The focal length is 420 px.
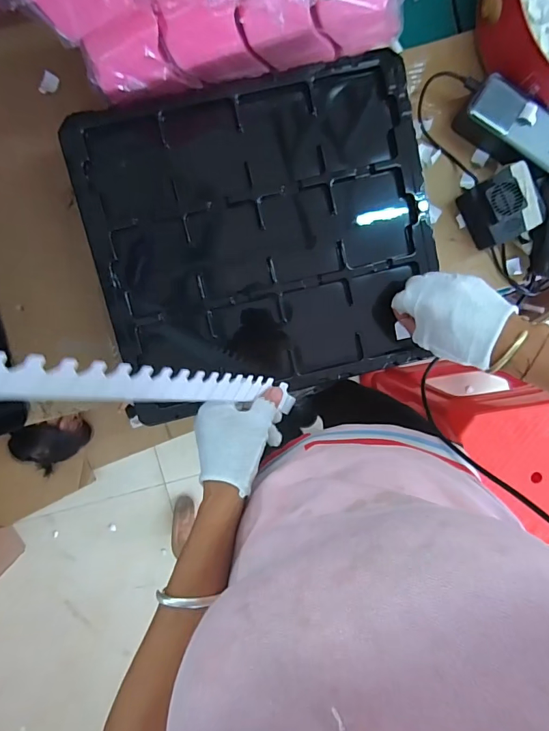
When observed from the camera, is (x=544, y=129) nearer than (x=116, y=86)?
No

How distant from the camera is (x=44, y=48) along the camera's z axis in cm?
48.9

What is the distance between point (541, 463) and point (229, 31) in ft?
2.91

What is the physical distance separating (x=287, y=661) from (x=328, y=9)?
1.841 feet

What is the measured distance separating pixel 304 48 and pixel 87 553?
140.6cm

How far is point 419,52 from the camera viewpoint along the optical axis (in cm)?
51.9

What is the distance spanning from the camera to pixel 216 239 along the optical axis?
18.33 inches

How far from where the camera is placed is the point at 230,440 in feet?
1.32

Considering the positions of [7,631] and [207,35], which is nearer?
[207,35]

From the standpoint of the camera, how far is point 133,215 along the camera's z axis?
456 millimetres

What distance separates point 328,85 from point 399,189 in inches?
5.23

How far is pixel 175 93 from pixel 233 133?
0.231 feet

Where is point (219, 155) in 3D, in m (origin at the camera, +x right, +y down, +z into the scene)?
(-0.059, -0.227, 0.454)

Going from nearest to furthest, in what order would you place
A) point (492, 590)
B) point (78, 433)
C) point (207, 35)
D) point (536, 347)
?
point (492, 590) → point (536, 347) → point (207, 35) → point (78, 433)

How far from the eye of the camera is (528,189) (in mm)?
497

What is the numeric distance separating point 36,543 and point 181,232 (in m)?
1.23

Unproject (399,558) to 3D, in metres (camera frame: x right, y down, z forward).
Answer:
(0.062, 0.096, 0.208)

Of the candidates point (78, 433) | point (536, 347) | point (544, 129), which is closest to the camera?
point (536, 347)

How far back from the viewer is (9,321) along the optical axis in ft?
1.72

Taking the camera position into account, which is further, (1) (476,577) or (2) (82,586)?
(2) (82,586)

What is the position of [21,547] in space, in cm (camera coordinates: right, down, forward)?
(-76.3, 55.1, 126.7)

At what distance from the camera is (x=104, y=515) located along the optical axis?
4.231 feet

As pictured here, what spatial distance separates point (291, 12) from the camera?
17.04 inches
